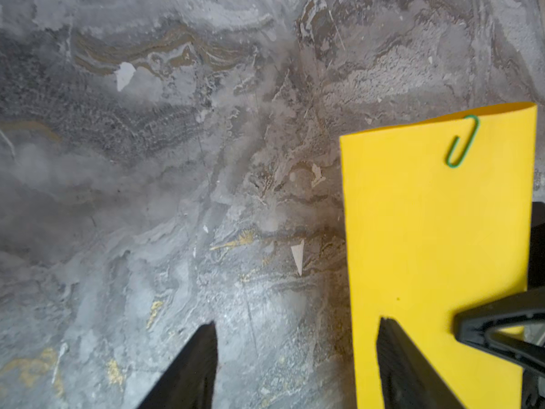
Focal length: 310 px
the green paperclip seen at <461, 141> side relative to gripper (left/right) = right
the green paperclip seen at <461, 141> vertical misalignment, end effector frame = up by 36 mm
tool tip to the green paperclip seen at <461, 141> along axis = 58 mm
